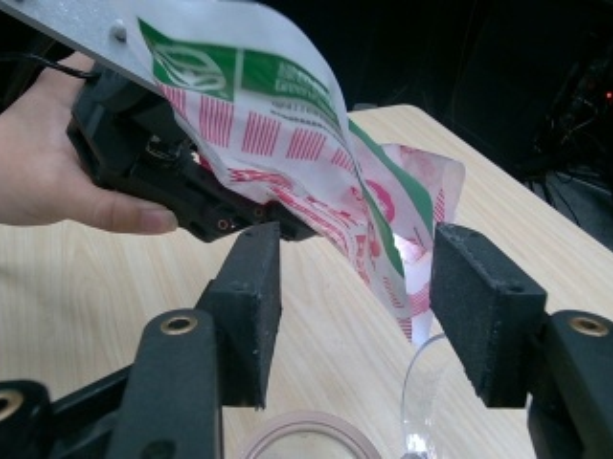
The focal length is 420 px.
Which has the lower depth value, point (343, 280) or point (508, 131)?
point (343, 280)
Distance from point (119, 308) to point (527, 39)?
around 1.50 meters
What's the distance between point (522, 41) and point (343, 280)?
around 1.37 meters
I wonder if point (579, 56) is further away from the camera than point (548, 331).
yep
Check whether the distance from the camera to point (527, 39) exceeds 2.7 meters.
nope
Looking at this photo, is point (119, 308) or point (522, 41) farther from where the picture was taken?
point (522, 41)
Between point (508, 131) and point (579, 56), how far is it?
around 0.33 meters
